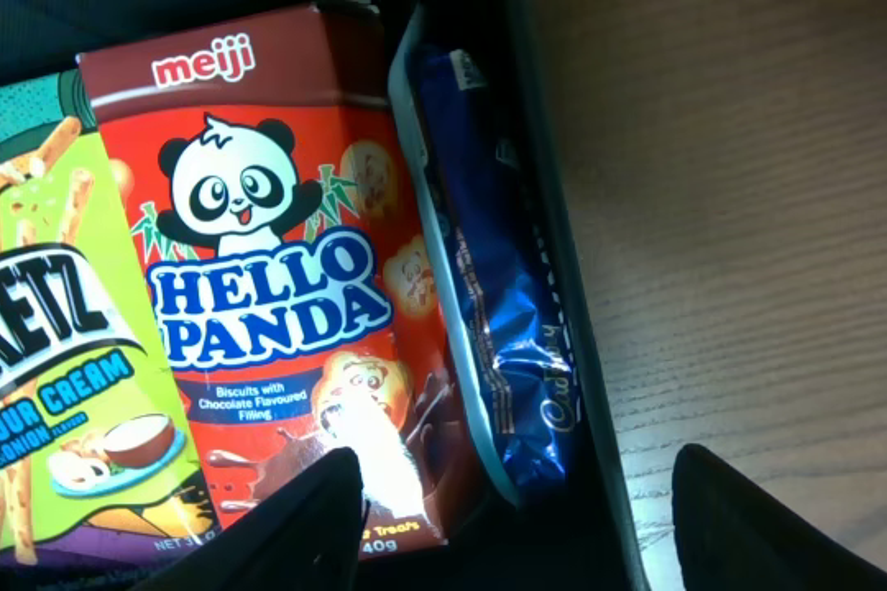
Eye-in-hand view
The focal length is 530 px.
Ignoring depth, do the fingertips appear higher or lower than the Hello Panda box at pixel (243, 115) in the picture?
Lower
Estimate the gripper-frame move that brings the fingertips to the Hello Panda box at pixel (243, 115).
Left: 63 mm / up: 57 mm / forward: 57 mm
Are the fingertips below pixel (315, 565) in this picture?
No
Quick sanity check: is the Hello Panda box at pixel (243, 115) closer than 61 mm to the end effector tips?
No
